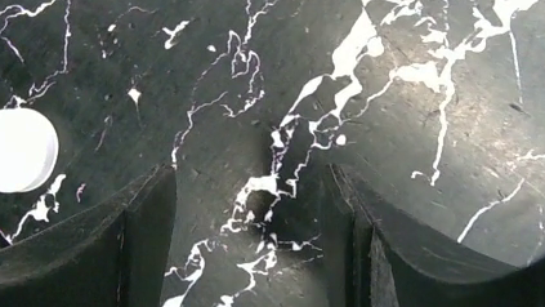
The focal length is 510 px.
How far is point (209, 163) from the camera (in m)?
0.232
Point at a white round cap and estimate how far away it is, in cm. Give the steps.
Position in the image: (13, 146)
Opposite edges: (14, 108), (14, 191)
Span in the image = 191 - 108 = 83 px
Physical span ≈ 3.9 cm
Distance = focal length · physical span / span in the image = 510 · 3.9 / 83 = 24.0 cm
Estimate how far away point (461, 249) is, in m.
0.083
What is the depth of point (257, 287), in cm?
22.8
